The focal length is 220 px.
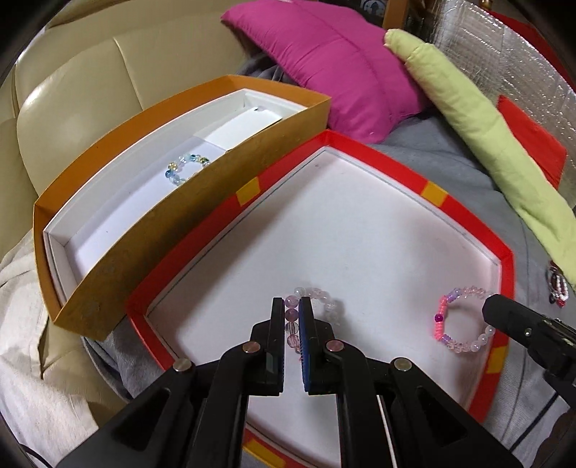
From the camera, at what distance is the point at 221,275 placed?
164 mm

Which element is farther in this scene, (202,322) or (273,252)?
(273,252)

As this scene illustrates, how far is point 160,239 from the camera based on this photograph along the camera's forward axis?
142mm

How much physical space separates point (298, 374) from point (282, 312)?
54 mm

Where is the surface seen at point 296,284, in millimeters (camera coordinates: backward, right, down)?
(-158, 6, 27)

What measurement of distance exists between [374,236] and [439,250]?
2.82 inches

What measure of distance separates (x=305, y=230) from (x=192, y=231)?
0.298 ft

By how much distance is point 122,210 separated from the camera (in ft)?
0.624

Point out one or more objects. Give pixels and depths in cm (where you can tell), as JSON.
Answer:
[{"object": "orange box", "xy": [144, 230], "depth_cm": 12.6}, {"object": "pale bracelet", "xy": [317, 306]}, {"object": "pink bracelet", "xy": [457, 320]}, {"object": "matt red cardboard box", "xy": [360, 151], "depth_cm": 21.9}]

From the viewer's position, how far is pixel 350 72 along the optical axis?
23.9 cm

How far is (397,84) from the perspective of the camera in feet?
0.875

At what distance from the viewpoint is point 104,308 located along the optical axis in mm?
118

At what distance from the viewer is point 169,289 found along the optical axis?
156mm

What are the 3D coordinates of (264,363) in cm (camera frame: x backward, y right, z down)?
(-7.6, -0.9, 4.4)

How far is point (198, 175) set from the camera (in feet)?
0.474

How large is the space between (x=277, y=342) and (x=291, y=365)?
2.34 inches

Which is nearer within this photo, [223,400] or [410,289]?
[223,400]
